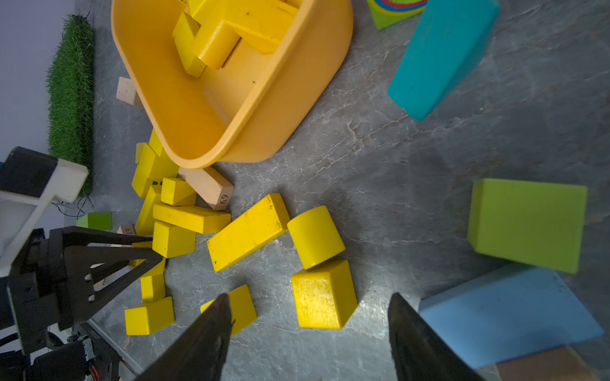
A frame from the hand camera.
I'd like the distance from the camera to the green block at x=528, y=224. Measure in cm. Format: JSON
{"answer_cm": 8.4}
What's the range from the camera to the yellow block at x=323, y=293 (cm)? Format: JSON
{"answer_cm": 12.9}
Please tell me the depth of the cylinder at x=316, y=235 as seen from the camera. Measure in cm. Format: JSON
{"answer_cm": 13.7}
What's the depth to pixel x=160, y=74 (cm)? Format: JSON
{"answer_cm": 20.9}
